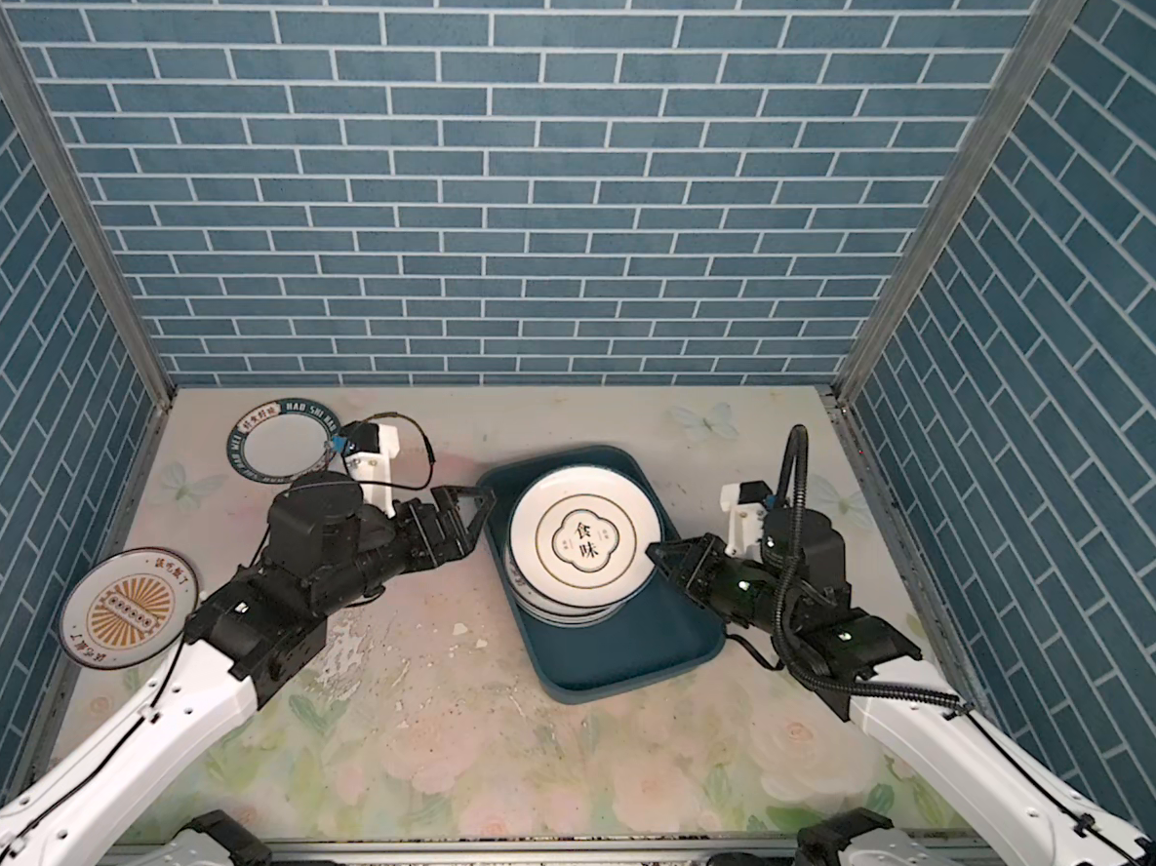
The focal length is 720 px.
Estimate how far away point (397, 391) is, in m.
1.27
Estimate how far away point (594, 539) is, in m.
0.85
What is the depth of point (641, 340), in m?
1.21
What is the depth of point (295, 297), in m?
1.15
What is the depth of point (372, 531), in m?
0.63
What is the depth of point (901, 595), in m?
1.00
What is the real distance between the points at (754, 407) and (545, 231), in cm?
48.8
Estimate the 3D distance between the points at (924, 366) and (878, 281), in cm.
15.6
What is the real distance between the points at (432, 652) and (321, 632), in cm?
39.9
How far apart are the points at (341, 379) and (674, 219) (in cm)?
62.4
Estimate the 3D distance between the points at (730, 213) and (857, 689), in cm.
71.4
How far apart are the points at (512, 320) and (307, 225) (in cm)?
35.2
